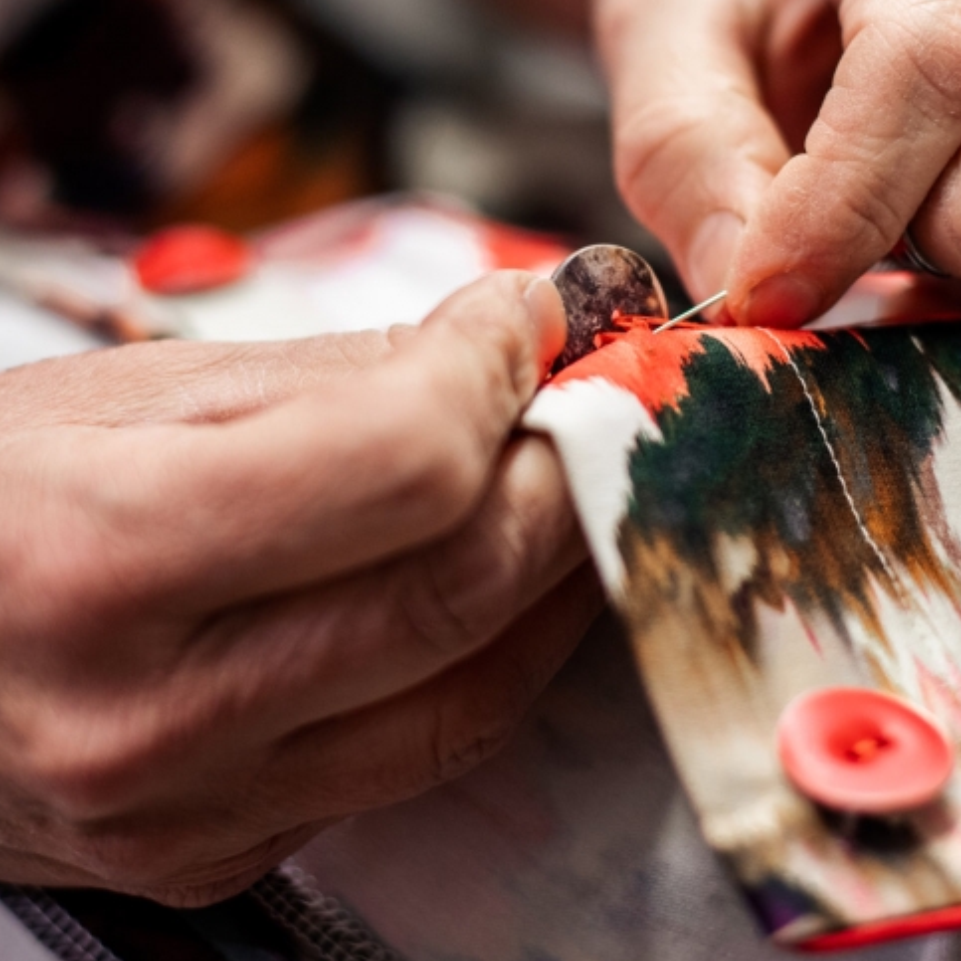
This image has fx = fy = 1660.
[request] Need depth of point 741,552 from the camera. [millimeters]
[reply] 225 mm
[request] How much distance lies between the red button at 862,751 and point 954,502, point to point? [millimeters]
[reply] 50 mm
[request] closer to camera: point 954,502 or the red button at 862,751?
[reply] the red button at 862,751
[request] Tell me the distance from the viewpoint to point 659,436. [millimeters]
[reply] 229 mm
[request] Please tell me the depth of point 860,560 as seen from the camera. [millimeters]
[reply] 234 mm
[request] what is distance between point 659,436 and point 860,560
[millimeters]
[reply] 34 mm
